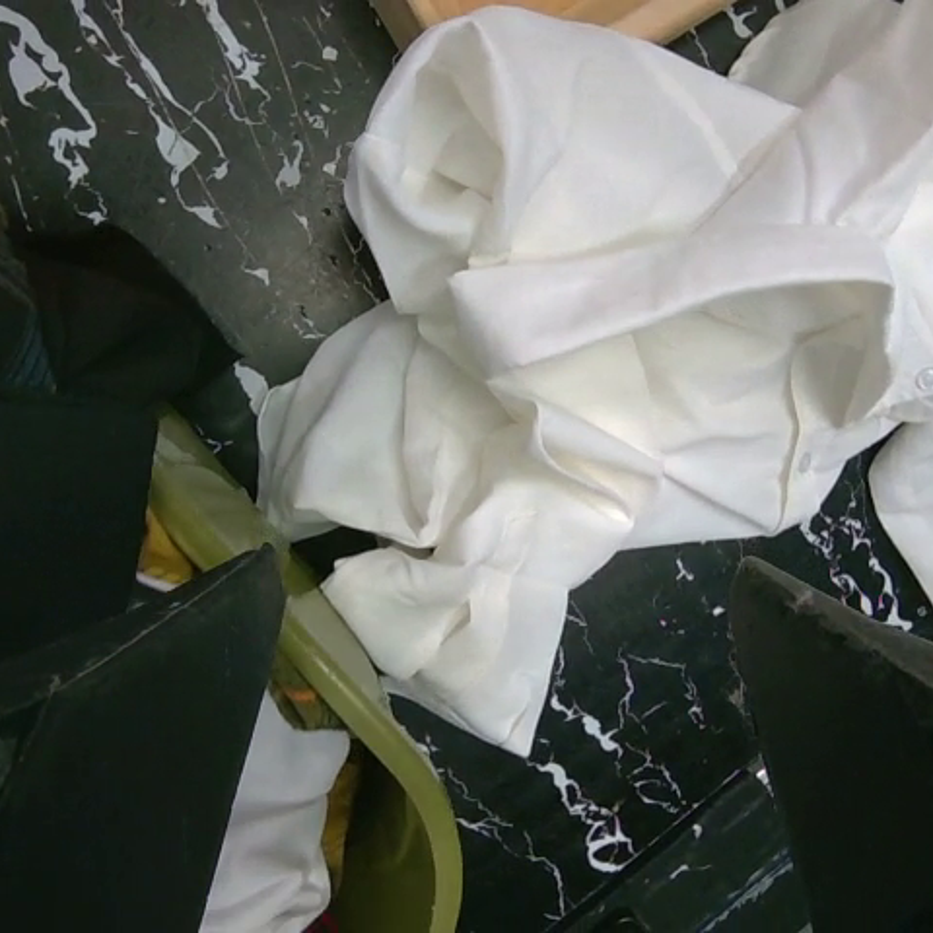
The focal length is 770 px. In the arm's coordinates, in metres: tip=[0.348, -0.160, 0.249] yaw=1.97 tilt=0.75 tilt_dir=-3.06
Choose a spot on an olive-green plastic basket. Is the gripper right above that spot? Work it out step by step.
Olive-green plastic basket: pixel (401, 863)
Going straight down, the gripper lands at: (386, 441)
Offset right in the picture ≈ -0.009 m
Offset up in the picture ≈ -0.142 m
Picture right, in the arm's axes = (cos(yaw), sin(yaw)) = (cos(1.97), sin(1.97)) = (-0.389, 0.921)
Picture up, in the arm's axes = (-sin(yaw), cos(yaw)) = (-0.921, -0.389)
Move = offset right × picture right + offset up × picture up = -0.009 × (-0.389, 0.921) + (-0.142) × (-0.921, -0.389) = (0.134, 0.047) m
New position = tip + move = (0.348, -0.160) + (0.134, 0.047) = (0.482, -0.113) m
Distance to move = √(0.134² + 0.047²) = 0.142 m
Lined up (within 0.02 m)? 0.142 ≥ 0.02, so no
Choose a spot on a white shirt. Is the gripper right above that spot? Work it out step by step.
White shirt: pixel (677, 282)
Going straight down, the gripper lands at: (386, 441)
Offset right in the picture ≈ 0.094 m
Offset up in the picture ≈ 0.064 m
Picture right, in the arm's axes = (cos(yaw), sin(yaw)) = (cos(1.97), sin(1.97)) = (-0.389, 0.921)
Picture up, in the arm's axes = (-sin(yaw), cos(yaw)) = (-0.921, -0.389)
Move = offset right × picture right + offset up × picture up = 0.094 × (-0.389, 0.921) + 0.064 × (-0.921, -0.389) = (-0.096, 0.062) m
New position = tip + move = (0.348, -0.160) + (-0.096, 0.062) = (0.252, -0.098) m
Distance to move = √((-0.096)² + 0.062²) = 0.114 m
Lined up (within 0.02 m)? 0.114 ≥ 0.02, so no
